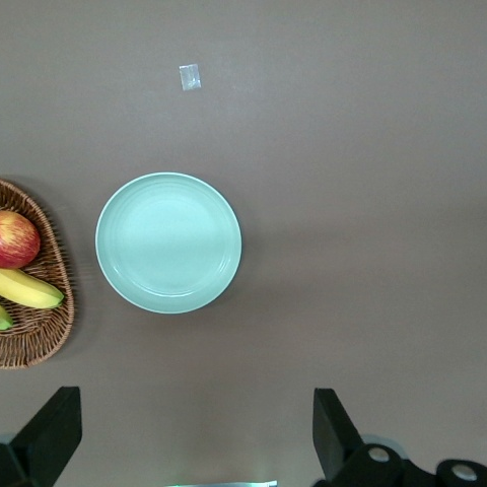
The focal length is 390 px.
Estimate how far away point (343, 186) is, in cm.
54.2
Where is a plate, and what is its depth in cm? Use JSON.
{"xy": [169, 244], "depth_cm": 55.5}
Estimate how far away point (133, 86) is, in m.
0.511
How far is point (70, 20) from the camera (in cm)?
49.3
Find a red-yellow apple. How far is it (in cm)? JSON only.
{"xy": [4, 242], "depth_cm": 47.9}
